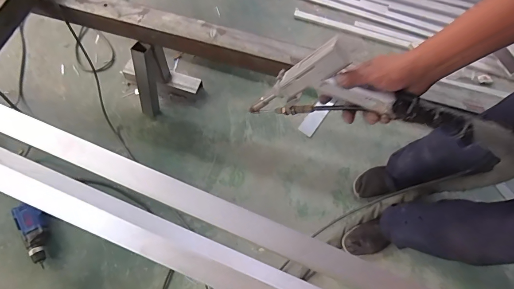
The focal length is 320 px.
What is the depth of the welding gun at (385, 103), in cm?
50.5
